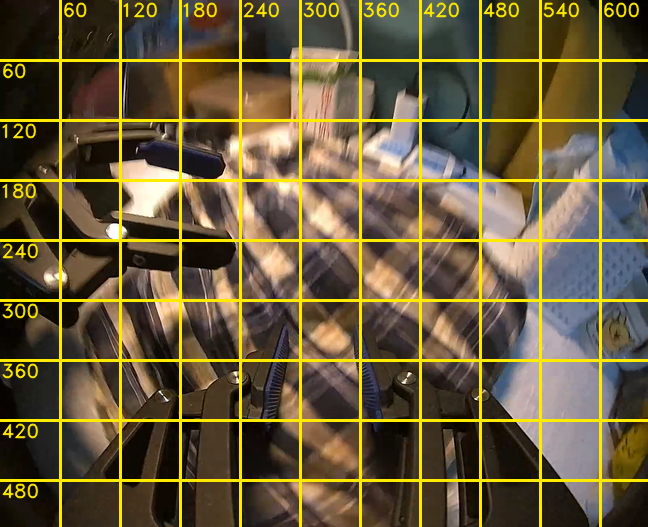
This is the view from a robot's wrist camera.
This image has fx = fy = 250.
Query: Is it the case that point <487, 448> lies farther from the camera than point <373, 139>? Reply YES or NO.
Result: NO
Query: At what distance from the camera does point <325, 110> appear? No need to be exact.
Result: 0.23 m
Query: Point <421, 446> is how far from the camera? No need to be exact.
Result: 0.04 m
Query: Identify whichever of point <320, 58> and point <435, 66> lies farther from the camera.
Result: Point <320, 58>
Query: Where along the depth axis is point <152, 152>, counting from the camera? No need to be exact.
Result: 0.09 m
